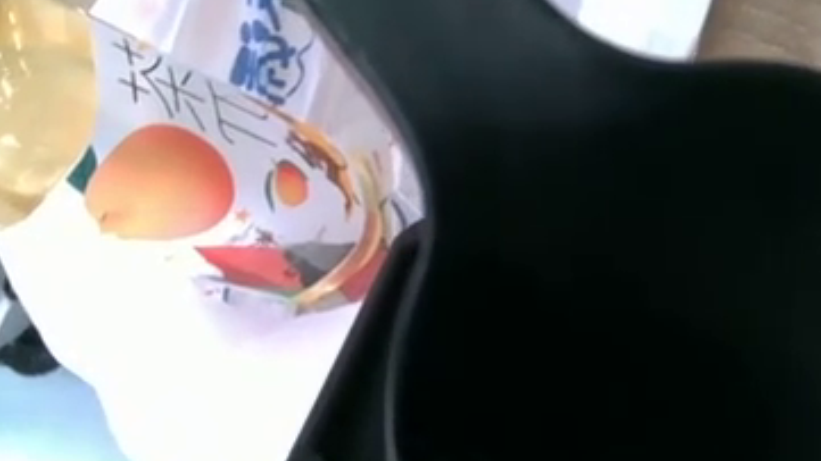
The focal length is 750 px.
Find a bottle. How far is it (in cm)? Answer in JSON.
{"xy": [37, 107], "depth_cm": 19.4}
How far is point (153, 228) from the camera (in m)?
0.231
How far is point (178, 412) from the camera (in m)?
0.240
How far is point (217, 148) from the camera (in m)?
0.233
